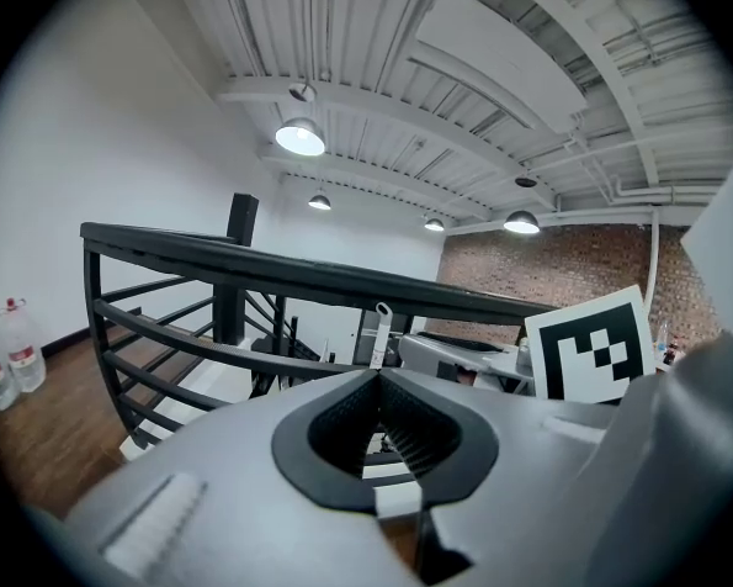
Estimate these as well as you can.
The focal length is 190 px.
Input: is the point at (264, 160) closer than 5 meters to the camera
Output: yep
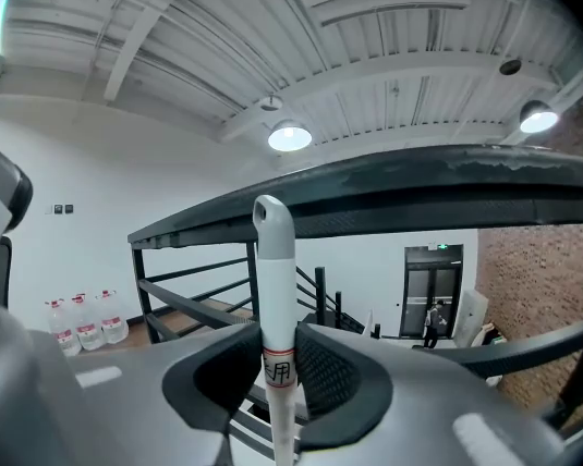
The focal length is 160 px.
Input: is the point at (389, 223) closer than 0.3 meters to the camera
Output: yep
